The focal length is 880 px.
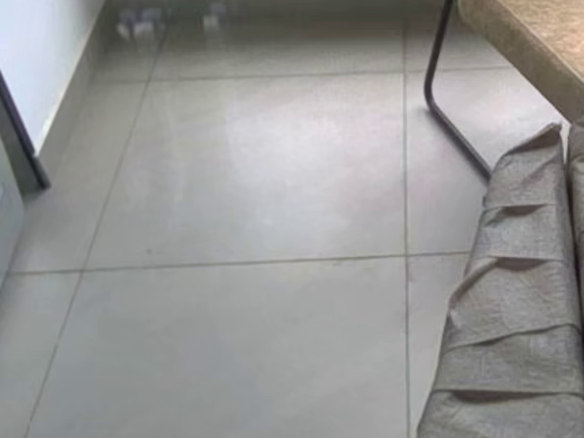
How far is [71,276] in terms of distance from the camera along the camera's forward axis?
1689mm

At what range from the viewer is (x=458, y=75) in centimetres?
196.1

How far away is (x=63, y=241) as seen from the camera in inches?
69.35

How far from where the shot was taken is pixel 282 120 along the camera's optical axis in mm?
1931

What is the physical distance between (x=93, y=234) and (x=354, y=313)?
53.8 centimetres

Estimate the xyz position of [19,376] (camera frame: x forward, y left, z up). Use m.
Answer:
(1.549, 0.419, -0.250)

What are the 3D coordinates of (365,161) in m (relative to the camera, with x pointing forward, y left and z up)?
(1.803, -0.156, 0.118)

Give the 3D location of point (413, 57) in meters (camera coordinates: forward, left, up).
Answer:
(2.025, -0.285, 0.374)

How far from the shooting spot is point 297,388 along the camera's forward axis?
56.69 inches

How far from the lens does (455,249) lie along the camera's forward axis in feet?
5.222

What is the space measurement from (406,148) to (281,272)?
1.296 ft

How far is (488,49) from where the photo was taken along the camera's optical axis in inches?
79.07

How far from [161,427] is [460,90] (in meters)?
0.958

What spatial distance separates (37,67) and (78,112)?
185 mm

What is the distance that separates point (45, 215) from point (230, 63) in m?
0.556

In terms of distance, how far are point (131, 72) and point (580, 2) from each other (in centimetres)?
107.8

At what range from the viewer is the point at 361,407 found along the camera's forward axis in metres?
1.394

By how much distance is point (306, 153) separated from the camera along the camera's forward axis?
1.848 m
